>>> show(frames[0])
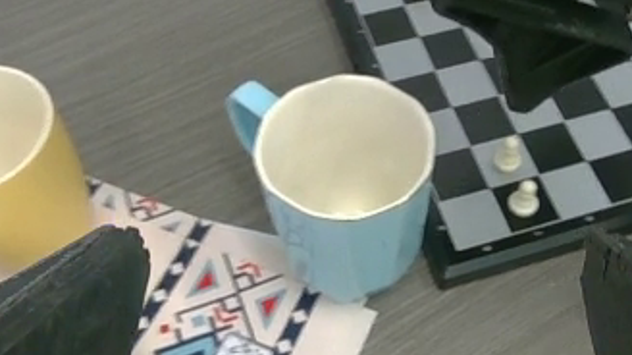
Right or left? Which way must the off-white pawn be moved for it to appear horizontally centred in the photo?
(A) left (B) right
(A)

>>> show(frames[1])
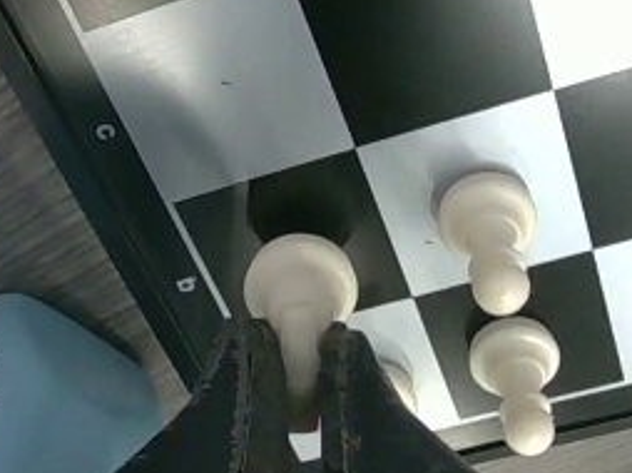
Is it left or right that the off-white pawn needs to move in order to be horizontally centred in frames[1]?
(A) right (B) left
(B)

